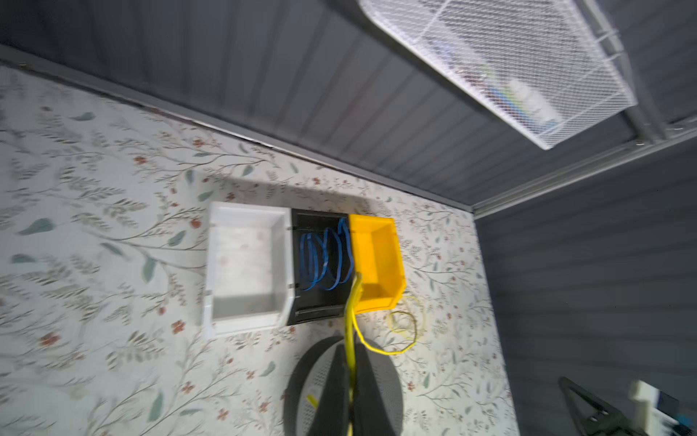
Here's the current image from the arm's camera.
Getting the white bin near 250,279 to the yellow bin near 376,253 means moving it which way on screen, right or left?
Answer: right
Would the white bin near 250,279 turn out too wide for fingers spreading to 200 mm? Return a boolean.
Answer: False
